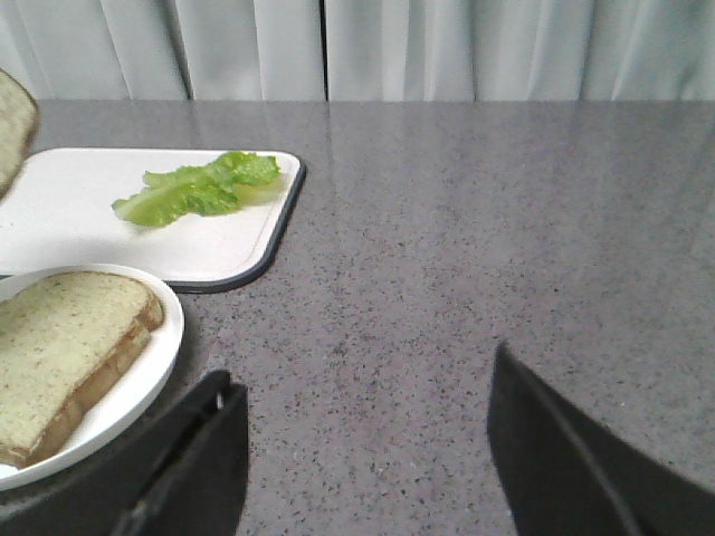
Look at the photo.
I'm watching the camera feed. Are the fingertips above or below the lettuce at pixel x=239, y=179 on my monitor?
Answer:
below
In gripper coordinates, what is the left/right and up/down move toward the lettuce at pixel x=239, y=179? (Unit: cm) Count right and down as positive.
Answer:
(-11.2, 4.2)
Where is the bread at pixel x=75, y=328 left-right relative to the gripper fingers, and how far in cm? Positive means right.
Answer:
-17.3
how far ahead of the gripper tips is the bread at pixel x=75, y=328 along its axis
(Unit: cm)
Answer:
19.9
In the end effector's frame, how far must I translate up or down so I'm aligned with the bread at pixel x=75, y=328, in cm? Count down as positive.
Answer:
8.9
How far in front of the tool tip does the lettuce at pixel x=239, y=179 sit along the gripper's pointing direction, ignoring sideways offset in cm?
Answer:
40.5
